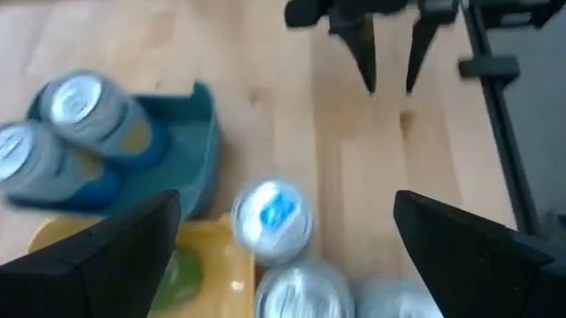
**Which way, up or down in its own camera frame, should the end effector shift to point directly at the green can @ (182, 279)? Format: JSON**
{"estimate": "down"}

**How far apart are the fingertips and the blue-tabbed soda can @ (89, 110)? [cm] Format: JSON**
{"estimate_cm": 23.9}

**The gripper needs to line up with the green can @ (182, 279); what side-to-side move does that take? [cm] Format: JSON Use signs: + is right.**
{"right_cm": -8.7}

**How far ahead along the tool axis is the green can @ (182, 279) from the TCP? [cm] Format: JSON**
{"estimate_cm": 12.4}

